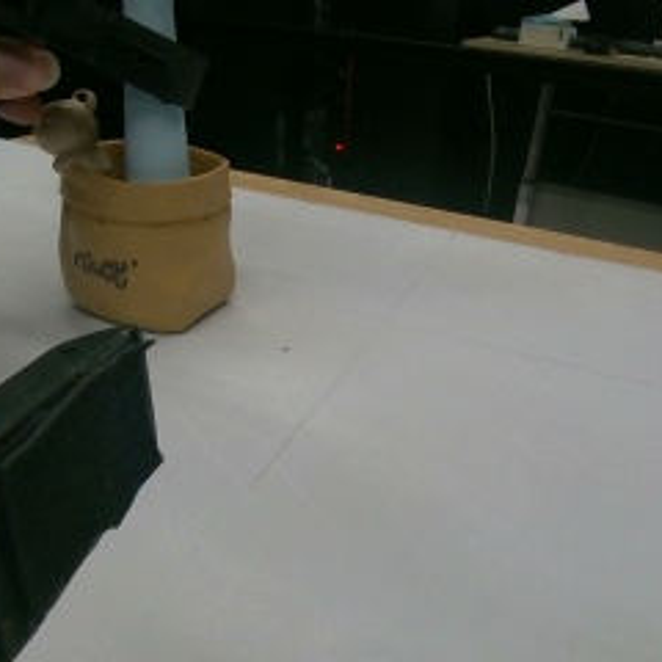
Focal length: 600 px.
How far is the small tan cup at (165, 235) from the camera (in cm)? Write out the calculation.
Real size ≈ 7.6 cm
Endpoints: (62, 235), (227, 235)
Size in pixels = 227 - 62 = 165 px
Depth = focal length · real size / size in pixels = 600 · 7.6 / 165 = 27.6 cm
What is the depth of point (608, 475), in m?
0.232
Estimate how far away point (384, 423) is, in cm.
25.0
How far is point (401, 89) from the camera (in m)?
1.735
